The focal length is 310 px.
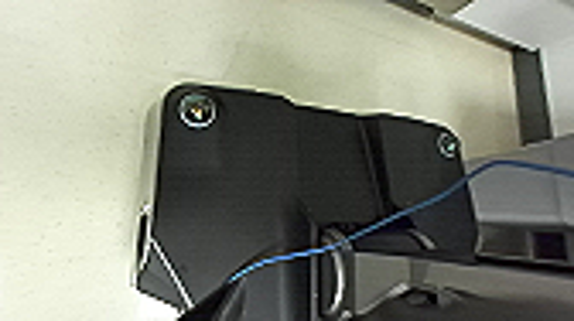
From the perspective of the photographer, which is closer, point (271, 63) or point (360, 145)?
point (360, 145)

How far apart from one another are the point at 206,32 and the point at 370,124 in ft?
1.671

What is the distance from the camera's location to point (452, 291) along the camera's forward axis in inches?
10.36

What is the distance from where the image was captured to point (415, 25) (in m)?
1.171

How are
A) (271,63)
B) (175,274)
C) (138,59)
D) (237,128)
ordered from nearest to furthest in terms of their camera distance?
1. (175,274)
2. (237,128)
3. (138,59)
4. (271,63)

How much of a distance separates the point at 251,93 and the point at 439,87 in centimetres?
91.6

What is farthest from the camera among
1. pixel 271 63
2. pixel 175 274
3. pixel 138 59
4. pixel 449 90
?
pixel 449 90

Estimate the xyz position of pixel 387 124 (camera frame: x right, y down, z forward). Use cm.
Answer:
(21.3, -7.6, 65.4)

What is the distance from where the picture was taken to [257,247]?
0.462m

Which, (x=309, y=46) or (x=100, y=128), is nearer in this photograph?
(x=100, y=128)

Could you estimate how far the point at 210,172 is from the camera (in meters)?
0.477

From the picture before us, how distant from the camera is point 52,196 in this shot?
66.7 centimetres

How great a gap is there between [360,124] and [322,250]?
34.4cm

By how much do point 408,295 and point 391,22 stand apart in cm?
106.3

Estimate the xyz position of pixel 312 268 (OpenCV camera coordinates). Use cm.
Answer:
(3.7, 15.3, 44.0)

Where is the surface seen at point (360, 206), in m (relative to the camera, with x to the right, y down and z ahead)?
(0.142, 0.089, 0.598)

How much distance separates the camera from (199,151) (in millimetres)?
479

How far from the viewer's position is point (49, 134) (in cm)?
68.8

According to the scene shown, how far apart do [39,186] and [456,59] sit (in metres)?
1.411

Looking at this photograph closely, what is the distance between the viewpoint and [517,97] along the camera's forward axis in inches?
53.16

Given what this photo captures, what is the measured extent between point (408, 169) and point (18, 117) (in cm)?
84.2

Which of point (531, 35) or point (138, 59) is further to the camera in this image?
point (531, 35)

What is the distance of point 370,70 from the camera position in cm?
104.9
